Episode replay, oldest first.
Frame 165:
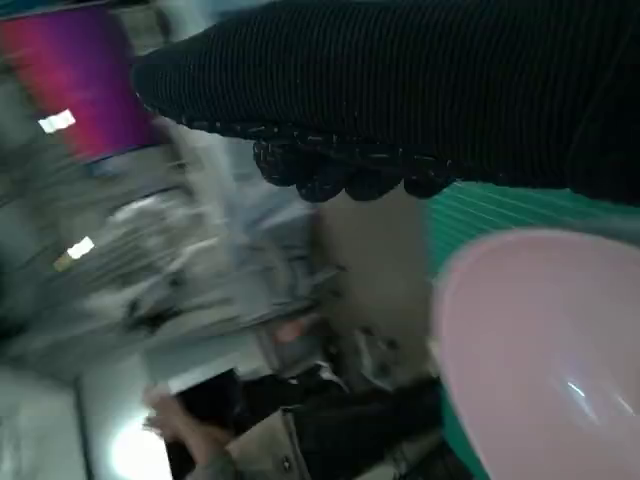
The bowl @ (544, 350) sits twenty-four centimetres from the camera.
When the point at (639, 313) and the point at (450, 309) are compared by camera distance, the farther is the point at (450, 309).
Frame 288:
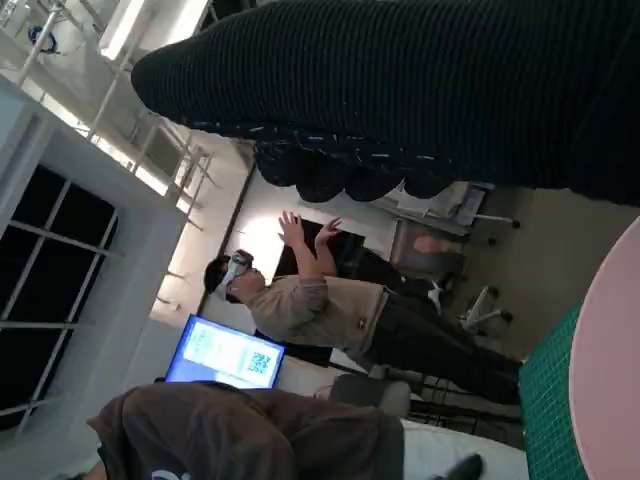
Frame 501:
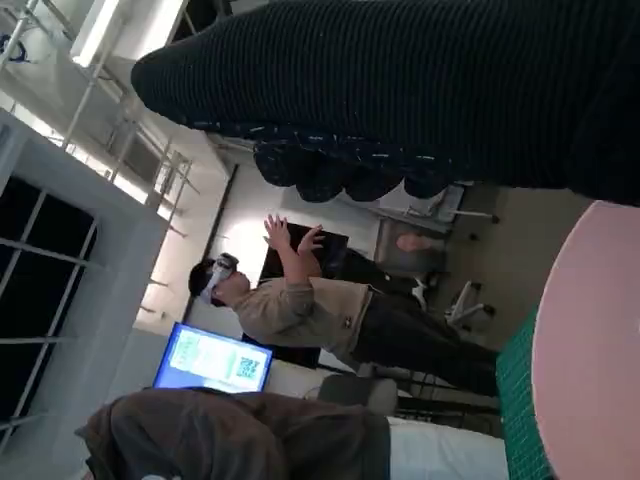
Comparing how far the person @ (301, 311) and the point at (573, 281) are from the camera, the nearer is the point at (573, 281).
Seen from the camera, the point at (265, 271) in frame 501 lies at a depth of three hundred eighty-nine centimetres.
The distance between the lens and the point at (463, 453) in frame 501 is sixty-six centimetres.
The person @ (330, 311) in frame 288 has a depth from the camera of one hundred forty-four centimetres.
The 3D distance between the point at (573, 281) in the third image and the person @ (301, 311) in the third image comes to one hundred thirty-one centimetres.
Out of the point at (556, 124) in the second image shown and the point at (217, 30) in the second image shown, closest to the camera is the point at (556, 124) in the second image shown.
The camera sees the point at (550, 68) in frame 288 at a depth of six centimetres.
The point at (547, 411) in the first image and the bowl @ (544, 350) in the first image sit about four centimetres from each other.
